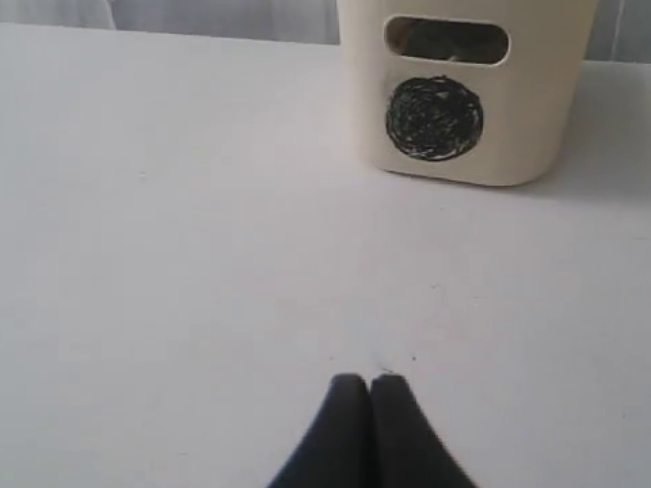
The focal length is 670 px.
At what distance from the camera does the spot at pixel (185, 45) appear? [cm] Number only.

77.3

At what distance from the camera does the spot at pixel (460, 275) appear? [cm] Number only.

40.7

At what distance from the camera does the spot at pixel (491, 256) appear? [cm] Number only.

42.2

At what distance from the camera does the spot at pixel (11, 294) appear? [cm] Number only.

39.9

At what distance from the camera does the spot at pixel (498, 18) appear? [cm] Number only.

38.4

